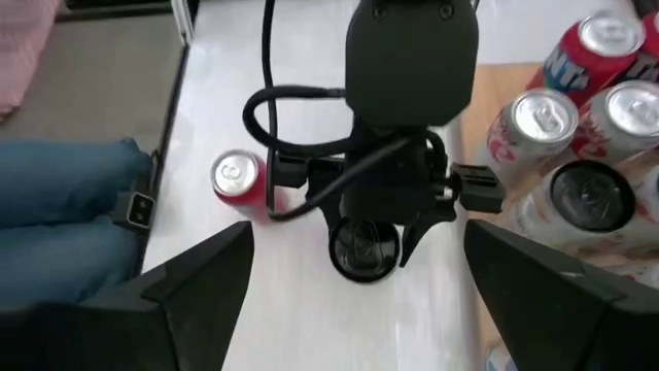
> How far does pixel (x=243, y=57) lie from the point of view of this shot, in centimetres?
around 57.1 cm
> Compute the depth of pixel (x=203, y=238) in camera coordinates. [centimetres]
around 47.1 cm
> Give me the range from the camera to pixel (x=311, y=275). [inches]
around 17.2 in
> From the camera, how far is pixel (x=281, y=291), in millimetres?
around 434 mm
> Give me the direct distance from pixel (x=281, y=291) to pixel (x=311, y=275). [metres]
around 0.044 m
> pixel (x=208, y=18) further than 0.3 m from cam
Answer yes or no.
yes
